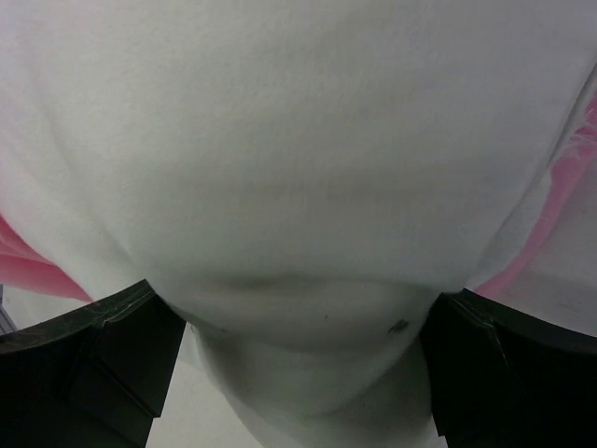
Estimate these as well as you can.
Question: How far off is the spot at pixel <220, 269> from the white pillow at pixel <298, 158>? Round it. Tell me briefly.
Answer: That's roughly 4 cm.

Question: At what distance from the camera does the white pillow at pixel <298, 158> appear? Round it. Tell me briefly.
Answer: It's about 10 cm away.

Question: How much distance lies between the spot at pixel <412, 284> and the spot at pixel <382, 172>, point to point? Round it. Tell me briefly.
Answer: Somewhere around 3 cm.

